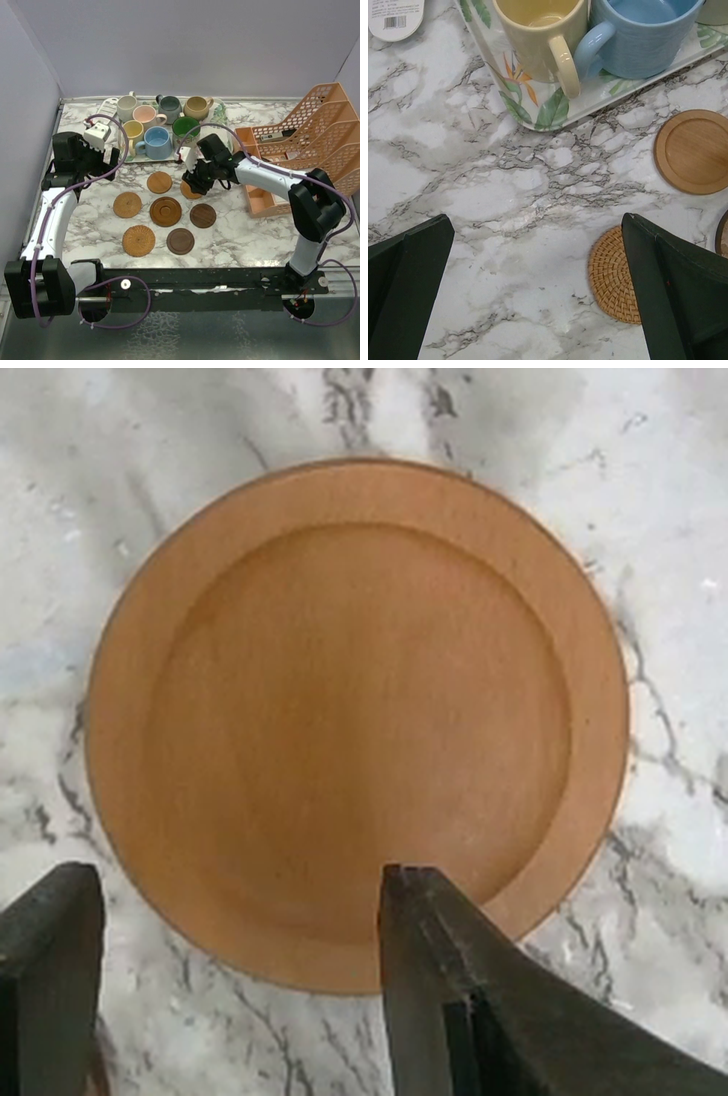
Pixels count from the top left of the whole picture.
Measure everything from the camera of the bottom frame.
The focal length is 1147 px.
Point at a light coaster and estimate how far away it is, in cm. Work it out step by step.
Position in the image: (355, 720)
Endpoints: (96, 817), (613, 625)
Apparent span = √((613 - 96)² + (817 - 625)²) = 552 px
Actual span ≈ 9.0 cm
Distance = focal length × actual span / apparent span = 1147 × 9.0 / 552 = 18.7 cm
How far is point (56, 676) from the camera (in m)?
0.192
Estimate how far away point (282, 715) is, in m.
0.188
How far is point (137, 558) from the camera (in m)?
0.188
